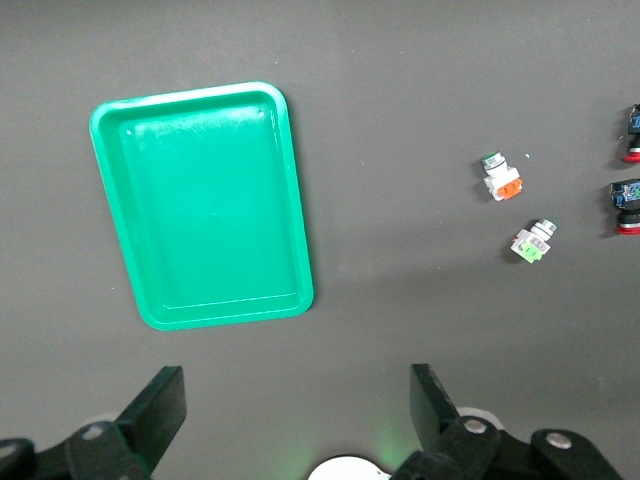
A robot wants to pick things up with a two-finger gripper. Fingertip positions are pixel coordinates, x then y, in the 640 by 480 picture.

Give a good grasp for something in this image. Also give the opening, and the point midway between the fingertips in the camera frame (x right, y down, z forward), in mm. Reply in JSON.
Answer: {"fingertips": [[477, 184], [517, 164]], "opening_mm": 61, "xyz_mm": [247, -99, 547]}

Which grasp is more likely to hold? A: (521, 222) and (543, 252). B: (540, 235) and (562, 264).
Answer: A

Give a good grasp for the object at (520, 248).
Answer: [[514, 262], [549, 212]]

